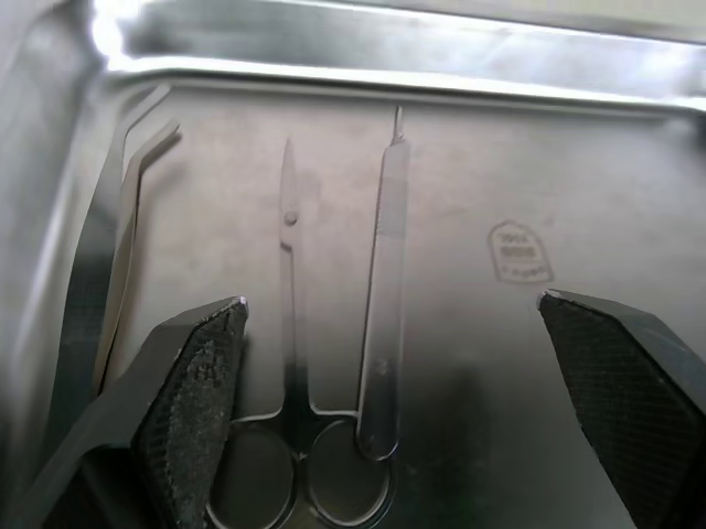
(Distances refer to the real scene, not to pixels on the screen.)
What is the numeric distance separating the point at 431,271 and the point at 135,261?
7.7cm

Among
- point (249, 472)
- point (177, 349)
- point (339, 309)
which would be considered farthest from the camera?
point (339, 309)

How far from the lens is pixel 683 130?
0.596 ft

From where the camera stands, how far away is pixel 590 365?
82 millimetres

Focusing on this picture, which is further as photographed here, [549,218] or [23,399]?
[549,218]

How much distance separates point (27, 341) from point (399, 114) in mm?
127

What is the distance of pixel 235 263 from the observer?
0.379 ft

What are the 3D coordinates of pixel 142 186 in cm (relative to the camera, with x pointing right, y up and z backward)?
(-6.0, 2.1, -12.1)

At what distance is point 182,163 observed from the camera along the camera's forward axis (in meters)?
0.127

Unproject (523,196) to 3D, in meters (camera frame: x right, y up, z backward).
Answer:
(0.057, 0.022, -0.145)

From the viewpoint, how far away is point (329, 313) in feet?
0.369

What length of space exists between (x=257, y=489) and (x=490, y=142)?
0.130m

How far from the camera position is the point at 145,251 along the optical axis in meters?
0.112

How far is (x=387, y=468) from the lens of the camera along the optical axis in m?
0.096

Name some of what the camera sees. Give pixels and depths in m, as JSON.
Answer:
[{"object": "scalpel handle", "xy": [381, 320], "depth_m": 0.114}]

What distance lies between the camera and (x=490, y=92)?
165 mm

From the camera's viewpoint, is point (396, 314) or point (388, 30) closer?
point (396, 314)

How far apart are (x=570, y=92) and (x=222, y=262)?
0.495ft
